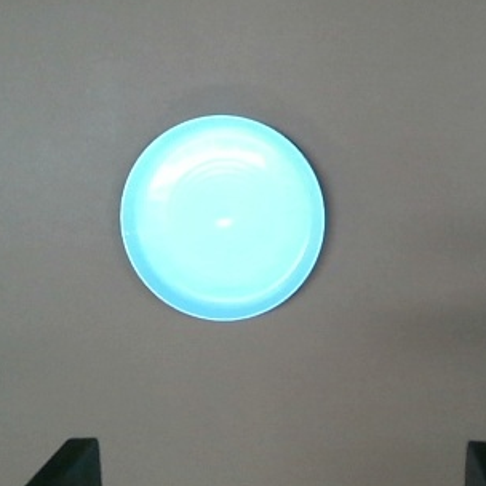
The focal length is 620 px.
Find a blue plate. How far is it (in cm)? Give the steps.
Pixel: (223, 218)
Edges: (120, 218), (325, 218)
Size in the image = 325 - 120 = 205 px
Physical size ≈ 18.7 cm
Distance from the camera = focal length * physical size / size in the image = 620 * 18.7 / 205 = 56.6 cm
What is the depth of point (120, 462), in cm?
60.2
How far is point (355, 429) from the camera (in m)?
0.592
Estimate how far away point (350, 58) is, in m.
0.560
